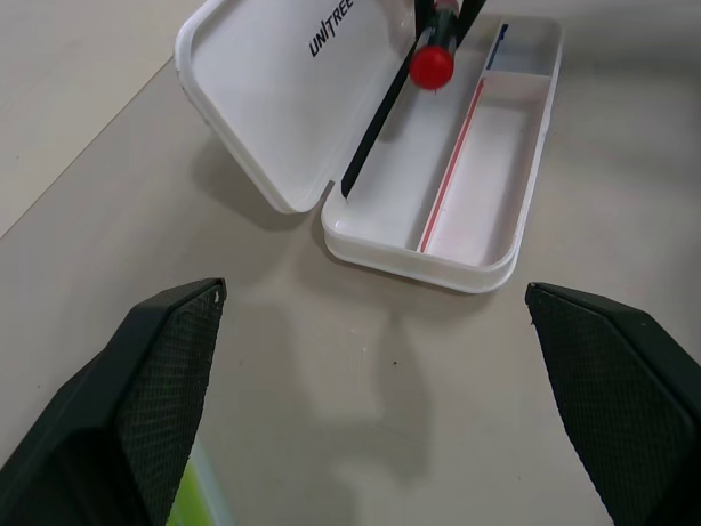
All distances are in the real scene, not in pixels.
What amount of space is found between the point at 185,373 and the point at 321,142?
0.542 ft

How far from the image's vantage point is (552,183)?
0.24 meters

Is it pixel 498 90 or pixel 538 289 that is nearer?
pixel 538 289

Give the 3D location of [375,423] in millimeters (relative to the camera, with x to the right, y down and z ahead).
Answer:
(10, 65, 181)

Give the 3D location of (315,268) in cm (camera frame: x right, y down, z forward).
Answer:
(-1.8, 0.3, 23.1)

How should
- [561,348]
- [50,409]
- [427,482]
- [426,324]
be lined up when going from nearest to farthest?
1. [50,409]
2. [561,348]
3. [427,482]
4. [426,324]

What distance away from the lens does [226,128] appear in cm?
17.5

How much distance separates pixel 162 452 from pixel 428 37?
207mm

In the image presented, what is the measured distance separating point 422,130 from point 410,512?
203mm

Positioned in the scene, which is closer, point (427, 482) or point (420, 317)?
point (427, 482)

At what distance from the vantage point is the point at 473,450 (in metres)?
0.17

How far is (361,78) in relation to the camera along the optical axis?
0.25 meters

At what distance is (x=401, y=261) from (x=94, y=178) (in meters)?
0.23

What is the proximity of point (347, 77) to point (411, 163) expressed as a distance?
5.9cm

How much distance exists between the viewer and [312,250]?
0.24m

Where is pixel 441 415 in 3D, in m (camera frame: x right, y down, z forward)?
(0.036, 0.061, 0.179)

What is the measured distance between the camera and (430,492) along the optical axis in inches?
6.44

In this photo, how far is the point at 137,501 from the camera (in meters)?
0.06

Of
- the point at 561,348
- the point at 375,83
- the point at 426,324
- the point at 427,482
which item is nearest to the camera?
the point at 561,348

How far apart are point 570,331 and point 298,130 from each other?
0.521 feet

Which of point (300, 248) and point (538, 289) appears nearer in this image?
point (538, 289)

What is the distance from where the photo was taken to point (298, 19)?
209 millimetres

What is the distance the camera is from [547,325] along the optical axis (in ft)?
0.32
